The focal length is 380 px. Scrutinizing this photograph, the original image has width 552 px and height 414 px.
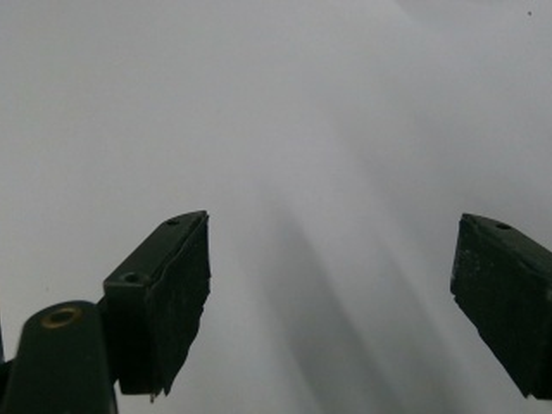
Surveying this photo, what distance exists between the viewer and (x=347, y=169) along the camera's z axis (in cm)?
15.0

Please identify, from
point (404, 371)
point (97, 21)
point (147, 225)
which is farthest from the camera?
point (97, 21)

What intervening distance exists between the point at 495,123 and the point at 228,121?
0.368 feet

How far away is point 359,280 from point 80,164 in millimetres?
141

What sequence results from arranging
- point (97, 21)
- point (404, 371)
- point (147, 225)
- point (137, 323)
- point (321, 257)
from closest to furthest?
point (137, 323), point (404, 371), point (321, 257), point (147, 225), point (97, 21)

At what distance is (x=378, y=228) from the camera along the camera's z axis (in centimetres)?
13.8

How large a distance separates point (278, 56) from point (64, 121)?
11.5 centimetres

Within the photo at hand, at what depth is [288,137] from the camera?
16.2 cm

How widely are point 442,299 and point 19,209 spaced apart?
0.19 metres

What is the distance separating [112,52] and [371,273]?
18.1cm

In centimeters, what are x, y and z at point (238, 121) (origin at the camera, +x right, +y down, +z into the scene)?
(-1.7, -3.9, 17.1)

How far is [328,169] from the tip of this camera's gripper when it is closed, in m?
0.05

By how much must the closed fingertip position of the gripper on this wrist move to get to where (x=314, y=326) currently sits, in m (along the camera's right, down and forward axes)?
(-0.001, 0.036, 0.019)

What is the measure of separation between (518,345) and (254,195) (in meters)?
0.11

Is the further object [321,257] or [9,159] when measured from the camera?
[9,159]

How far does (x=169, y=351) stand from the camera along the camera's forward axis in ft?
0.23

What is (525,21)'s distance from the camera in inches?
6.15

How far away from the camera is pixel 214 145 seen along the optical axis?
0.17m

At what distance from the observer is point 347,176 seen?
0.15m

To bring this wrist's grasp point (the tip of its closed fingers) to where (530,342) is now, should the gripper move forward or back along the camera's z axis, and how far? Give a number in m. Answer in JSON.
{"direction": "back", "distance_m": 0.047}

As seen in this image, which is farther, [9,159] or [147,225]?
[9,159]

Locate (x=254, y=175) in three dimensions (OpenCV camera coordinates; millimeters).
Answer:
(-9, -13, 159)

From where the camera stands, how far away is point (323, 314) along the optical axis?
0.431 feet

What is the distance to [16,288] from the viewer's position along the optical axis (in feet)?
0.54

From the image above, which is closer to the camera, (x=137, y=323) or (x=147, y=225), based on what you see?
(x=137, y=323)

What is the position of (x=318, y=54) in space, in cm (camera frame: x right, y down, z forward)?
(2.0, -7.2, 17.5)

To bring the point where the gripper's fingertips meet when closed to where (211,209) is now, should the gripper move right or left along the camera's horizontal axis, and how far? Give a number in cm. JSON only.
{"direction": "left", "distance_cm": 4.1}
